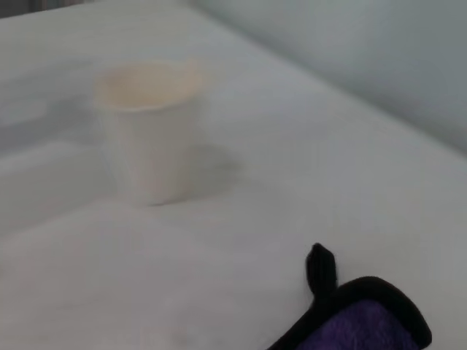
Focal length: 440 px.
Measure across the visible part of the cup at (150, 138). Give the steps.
True span ≈ 9.6 cm
Endpoints: (150, 62), (150, 204)
Span in pixels = 204 − 62 = 142 px
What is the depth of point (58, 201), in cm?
30.9
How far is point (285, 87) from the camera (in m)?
0.441
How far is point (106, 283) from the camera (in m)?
0.258
